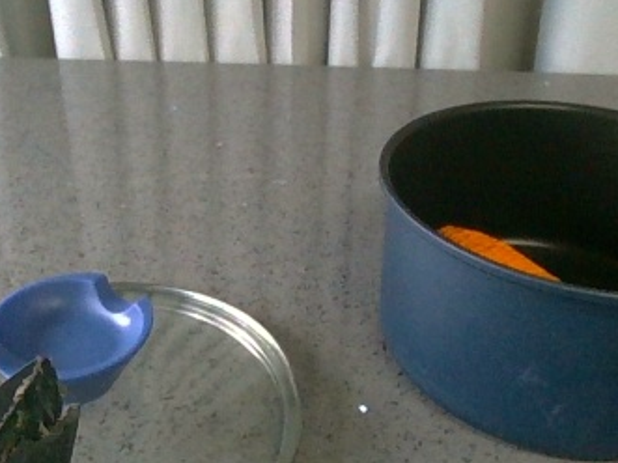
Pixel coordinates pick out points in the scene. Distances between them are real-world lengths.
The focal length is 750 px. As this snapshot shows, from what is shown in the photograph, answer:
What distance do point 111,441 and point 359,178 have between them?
261 millimetres

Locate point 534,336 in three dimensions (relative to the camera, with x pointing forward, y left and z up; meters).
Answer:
(0.262, -0.079, -0.037)

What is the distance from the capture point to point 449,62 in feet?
2.257

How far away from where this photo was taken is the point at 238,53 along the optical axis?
2.255 feet

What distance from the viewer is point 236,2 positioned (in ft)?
2.160

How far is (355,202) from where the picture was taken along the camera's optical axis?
18.40 inches

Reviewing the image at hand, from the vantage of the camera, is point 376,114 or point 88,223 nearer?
point 88,223

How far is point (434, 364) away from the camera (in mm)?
305

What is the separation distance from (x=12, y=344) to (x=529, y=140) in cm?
27.0

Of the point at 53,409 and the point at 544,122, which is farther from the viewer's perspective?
the point at 544,122

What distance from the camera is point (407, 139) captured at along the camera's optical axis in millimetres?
347

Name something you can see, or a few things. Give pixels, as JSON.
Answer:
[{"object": "glass lid", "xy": [77, 434]}]

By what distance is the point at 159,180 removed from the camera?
49.0 centimetres

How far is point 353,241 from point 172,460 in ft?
0.596

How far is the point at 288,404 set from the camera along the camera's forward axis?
0.307 metres

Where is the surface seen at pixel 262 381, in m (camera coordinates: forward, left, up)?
(0.322, 0.020, -0.064)

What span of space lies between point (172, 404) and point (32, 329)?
6.7 cm

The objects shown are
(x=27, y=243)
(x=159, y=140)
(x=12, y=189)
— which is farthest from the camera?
(x=159, y=140)
